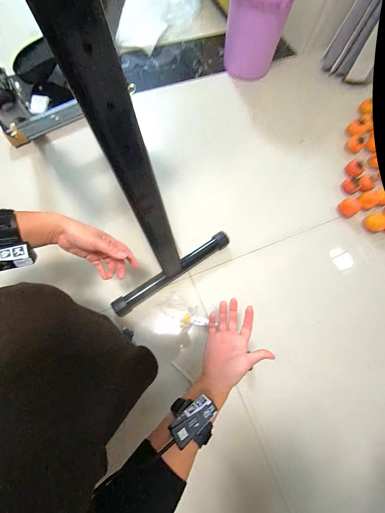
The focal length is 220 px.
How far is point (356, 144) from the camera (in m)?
0.776
